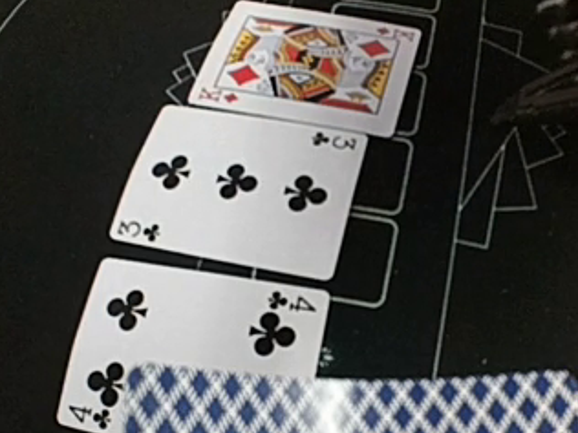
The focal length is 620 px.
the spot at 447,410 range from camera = 7 centimetres.
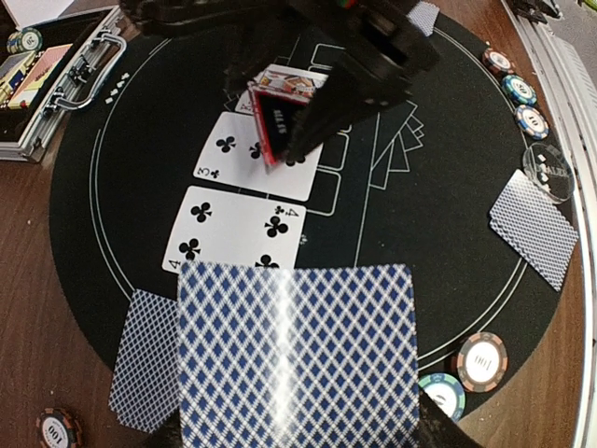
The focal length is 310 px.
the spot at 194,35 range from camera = 27 centimetres.
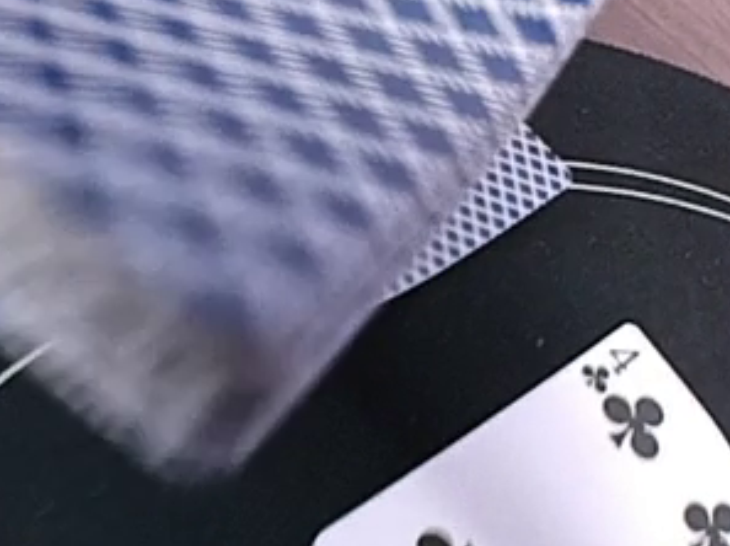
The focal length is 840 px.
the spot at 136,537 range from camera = 12 centimetres.
